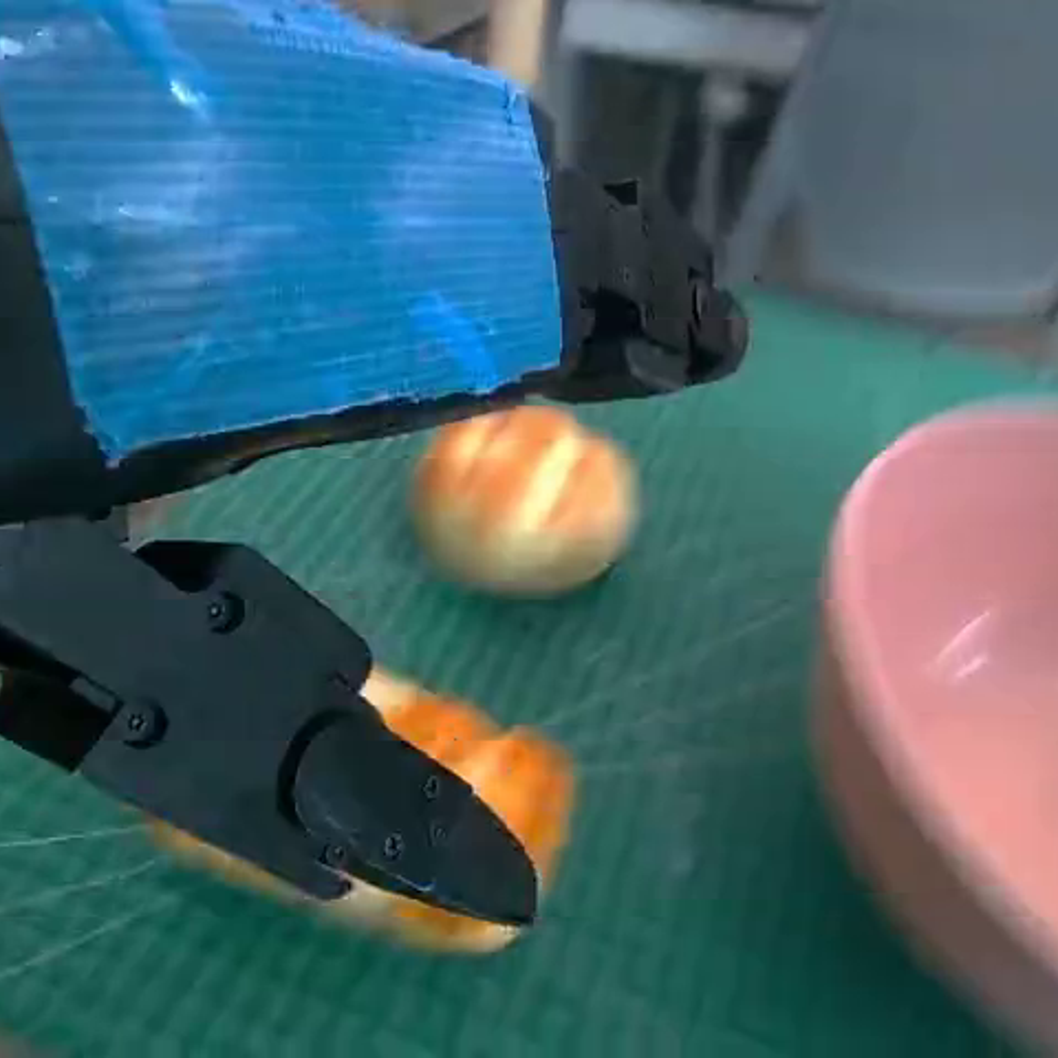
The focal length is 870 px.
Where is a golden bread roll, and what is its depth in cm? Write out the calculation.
Pixel: (521, 497)
Endpoints: (413, 501), (635, 501)
Span in pixels = 635 − 413 = 222 px
True span ≈ 8.2 cm
Distance from the camera = focal length × true span / span in pixels = 870 × 8.2 / 222 = 32.1 cm
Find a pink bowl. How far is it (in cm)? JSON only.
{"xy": [1050, 715], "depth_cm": 28.3}
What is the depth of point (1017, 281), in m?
1.025
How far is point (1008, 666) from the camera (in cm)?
28.8
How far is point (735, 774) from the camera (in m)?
0.275
